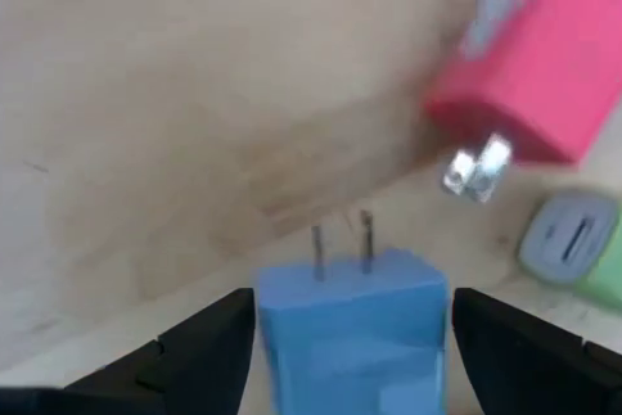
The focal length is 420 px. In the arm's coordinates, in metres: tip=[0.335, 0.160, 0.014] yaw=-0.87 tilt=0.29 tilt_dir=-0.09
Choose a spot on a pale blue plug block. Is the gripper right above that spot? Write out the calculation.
Pale blue plug block: pixel (352, 337)
Spot straight below the gripper: (353, 303)
Error right in the image ≈ -0.005 m
Error up in the image ≈ -0.001 m
Image right, in the arm's axes = (cos(yaw), sin(yaw)) = (cos(-0.87), sin(-0.87)) = (0.645, -0.764)
Image up, in the arm's axes = (-sin(yaw), cos(yaw)) = (0.764, 0.645)
Move = error right × image right + error up × image up = -0.005 × (0.645, -0.764) + (-0.001) × (0.764, 0.645) = (-0.004, 0.003) m
Target = tip + move = (0.335, 0.160) + (-0.004, 0.003) = (0.331, 0.163) m
Distance to move = √((-0.004)² + 0.003²) = 0.005 m
Lined up (within 0.02 m)? 0.005 < 0.02, so yes
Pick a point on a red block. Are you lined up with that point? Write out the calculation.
Red block: pixel (555, 71)
Spot straight below the gripper: (353, 303)
Error right in the image ≈ 0.032 m
Error up in the image ≈ 0.055 m
Image right, in the arm's axes = (cos(yaw), sin(yaw)) = (cos(-0.87), sin(-0.87)) = (0.645, -0.764)
Image up, in the arm's axes = (-sin(yaw), cos(yaw)) = (0.764, 0.645)
Move = error right × image right + error up × image up = 0.032 × (0.645, -0.764) + 0.055 × (0.764, 0.645) = (0.063, 0.011) m
Target = tip + move = (0.335, 0.160) + (0.063, 0.011) = (0.398, 0.171) m
Distance to move = √(0.063² + 0.011²) = 0.064 m
Lined up (within 0.02 m)? 0.064 ≥ 0.02, so no
